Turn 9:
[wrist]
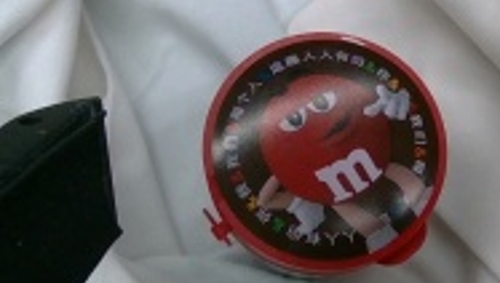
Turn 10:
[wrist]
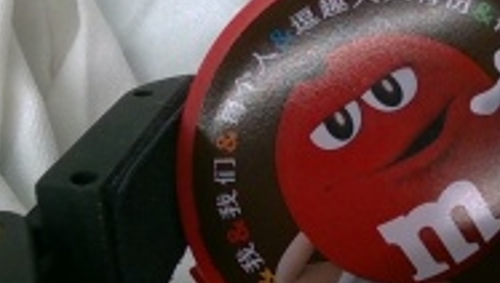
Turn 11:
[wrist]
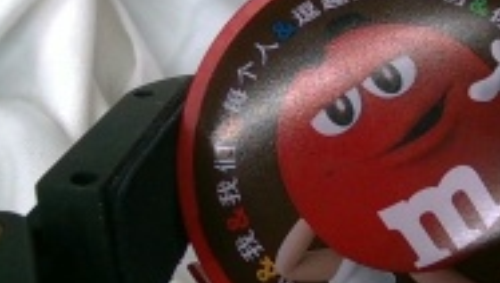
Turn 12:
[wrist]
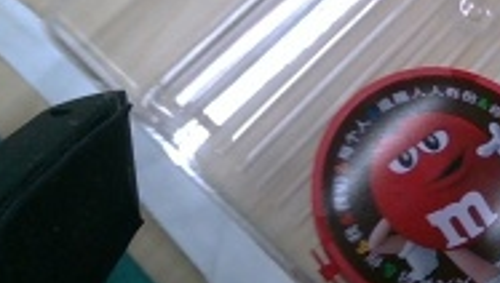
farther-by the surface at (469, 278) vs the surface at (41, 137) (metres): 0.046
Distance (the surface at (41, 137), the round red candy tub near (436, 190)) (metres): 0.091
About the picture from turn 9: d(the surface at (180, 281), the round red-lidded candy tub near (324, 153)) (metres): 0.076
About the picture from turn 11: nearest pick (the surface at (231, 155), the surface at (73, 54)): surface at (231, 155)
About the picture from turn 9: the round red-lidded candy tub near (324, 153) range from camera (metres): 0.148
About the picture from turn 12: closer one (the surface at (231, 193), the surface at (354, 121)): surface at (354, 121)
